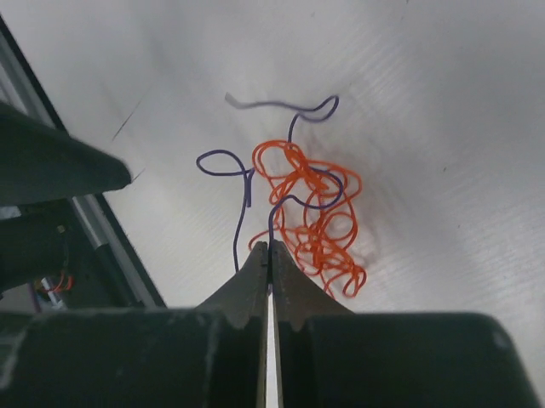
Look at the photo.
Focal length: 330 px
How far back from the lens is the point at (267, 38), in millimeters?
roughly 201 millimeters
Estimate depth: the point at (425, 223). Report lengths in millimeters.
roughly 177 millimeters
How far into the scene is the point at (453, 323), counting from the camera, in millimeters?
roughly 32 millimeters
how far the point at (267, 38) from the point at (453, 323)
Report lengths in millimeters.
roughly 205 millimeters
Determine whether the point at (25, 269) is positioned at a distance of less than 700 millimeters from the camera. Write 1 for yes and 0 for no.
1
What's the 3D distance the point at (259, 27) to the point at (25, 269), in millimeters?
roughly 274 millimeters
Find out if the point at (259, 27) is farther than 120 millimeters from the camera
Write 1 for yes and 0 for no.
1
